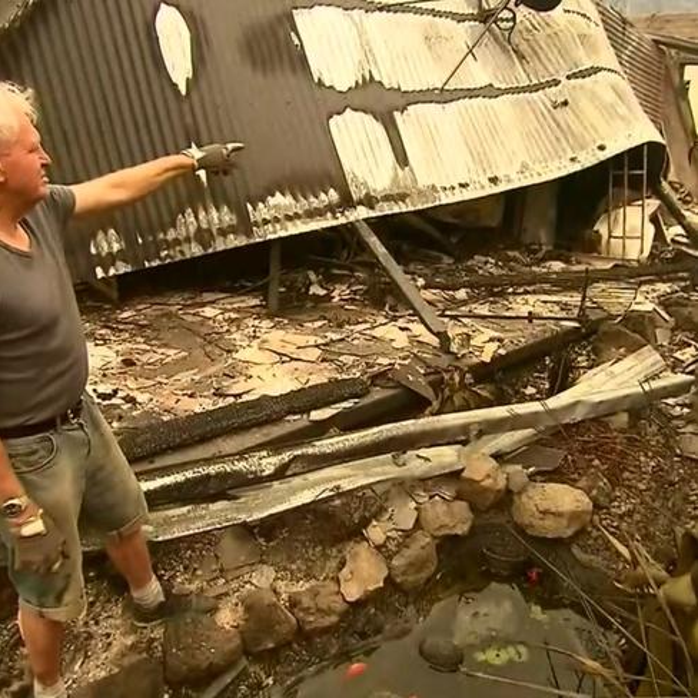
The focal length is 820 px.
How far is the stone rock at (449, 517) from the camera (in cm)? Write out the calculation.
Opposite edges: (418, 517), (474, 517)
Real span ≈ 25.3 cm
Span in the image = 474 − 418 = 56 px
Distance = focal length × real span / span in the image = 820 × 25.3 / 56 = 370.5 cm
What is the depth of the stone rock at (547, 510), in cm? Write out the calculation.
Opposite edges: (511, 510), (593, 510)
Real span ≈ 37.7 cm
Span in the image = 593 − 511 = 82 px
Distance = focal length × real span / span in the image = 820 × 37.7 / 82 = 377.0 cm
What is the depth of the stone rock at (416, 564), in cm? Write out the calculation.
Opposite edges: (433, 539), (397, 586)
Real span ≈ 25.9 cm
Span in the image = √((433 − 397)² + (586 − 539)²) = 59 px
Distance = focal length × real span / span in the image = 820 × 25.9 / 59 = 360.0 cm
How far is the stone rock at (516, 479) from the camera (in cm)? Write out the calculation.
Opposite edges: (514, 464), (514, 494)
Real span ≈ 14.3 cm
Span in the image = 494 − 464 = 30 px
Distance = focal length × real span / span in the image = 820 × 14.3 / 30 = 390.9 cm
